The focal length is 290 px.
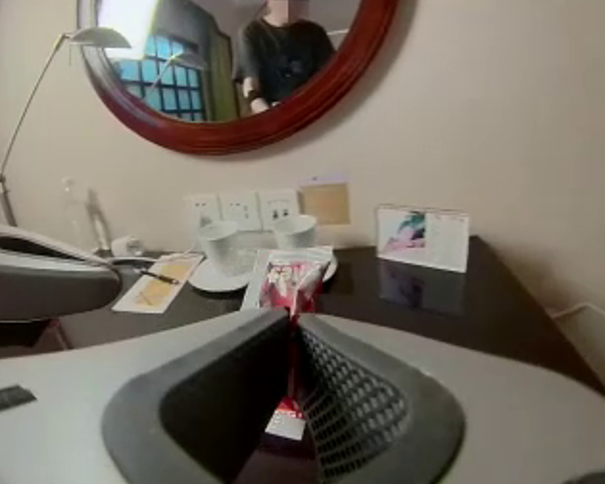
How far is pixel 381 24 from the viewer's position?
1.376ft

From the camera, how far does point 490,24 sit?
15.75 inches

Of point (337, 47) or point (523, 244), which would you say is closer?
point (337, 47)

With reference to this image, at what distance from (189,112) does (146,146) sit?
0.152 metres

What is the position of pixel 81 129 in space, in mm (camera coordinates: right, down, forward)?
(-595, -268, 617)

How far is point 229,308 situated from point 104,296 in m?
0.354

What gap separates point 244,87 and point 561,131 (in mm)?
685

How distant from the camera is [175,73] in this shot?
1.707 ft

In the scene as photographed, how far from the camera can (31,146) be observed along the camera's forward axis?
2.192ft

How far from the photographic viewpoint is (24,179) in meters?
0.727

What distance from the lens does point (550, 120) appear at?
18.25 inches

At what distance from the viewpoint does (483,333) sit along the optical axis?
374mm

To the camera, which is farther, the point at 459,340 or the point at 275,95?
the point at 275,95

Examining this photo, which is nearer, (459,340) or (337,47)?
(459,340)

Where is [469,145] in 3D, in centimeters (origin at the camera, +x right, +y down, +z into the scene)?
(33.9, -17.9, 51.4)

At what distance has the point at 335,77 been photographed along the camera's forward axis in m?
0.476

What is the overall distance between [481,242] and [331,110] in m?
0.417
